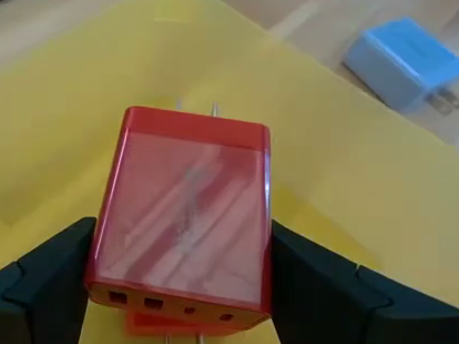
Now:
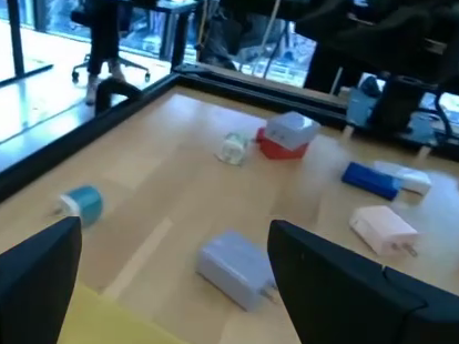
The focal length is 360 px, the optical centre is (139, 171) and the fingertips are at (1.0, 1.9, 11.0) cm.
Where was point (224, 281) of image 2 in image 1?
[380, 76]
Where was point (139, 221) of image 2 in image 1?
out of view
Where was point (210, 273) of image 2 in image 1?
[360, 66]
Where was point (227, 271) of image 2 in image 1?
[393, 62]
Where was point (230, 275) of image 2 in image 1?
[394, 67]
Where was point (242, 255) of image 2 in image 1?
[417, 48]
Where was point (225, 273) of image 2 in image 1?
[388, 64]
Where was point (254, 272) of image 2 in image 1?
[430, 69]
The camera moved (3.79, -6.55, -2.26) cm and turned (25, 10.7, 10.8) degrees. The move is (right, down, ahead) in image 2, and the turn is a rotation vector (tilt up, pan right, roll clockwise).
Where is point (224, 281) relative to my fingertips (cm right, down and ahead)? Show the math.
In image 1: (380, 76)
Lens distortion: small
With the camera's turn undone = (380, 76) rotated by (-25, -10.7, -10.8) degrees = (281, 204)
Parallax in y = 204 − 281 = -77 px
Pixels from centre = 204 − 171 = 33 px
Depth = (focal length × move down − pixels from centre × move ahead) ÷ parallax = (360 × (-6.55) − 33 × (-2.26)) ÷ (-77) = (-2358 − (-74.58)) ÷ (-77) = -2283.42 ÷ (-77) = 29.7 cm
Right of the camera = (x − centre x) × depth ÷ focal length = (224 − 139) × 29.7 ÷ 360 = 7.0 cm
Down from the camera = (y − centre y) × depth ÷ focal length = (281 − 171) × 29.7 ÷ 360 = 9.1 cm
Offset = (right, down, depth) − fingertips = (7.0, 9.1, 29.7) − (1.0, 1.9, 11.0) = (6.0, 7.2, 18.7) cm
If I closed now, would that point be between the fingertips? no
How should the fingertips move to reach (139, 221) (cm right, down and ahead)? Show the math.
In image 1: out of view, so can't triangulate
Depth by eye ≈ 36.1 cm
Right of the camera = (x − centre x) × depth ÷ focal length = (139 − 139) × 36.1 ÷ 360 = 0.0 cm
Down from the camera = (y − centre y) × depth ÷ focal length = (221 − 171) × 36.1 ÷ 360 = 5.0 cm
Offset = (right, down, depth) − fingertips = (0.0, 5.0, 36.1) − (1.0, 1.9, 11.0) = (-1.0, 3.1, 25.1) cm
If I closed now, would that point be between the fingertips? no
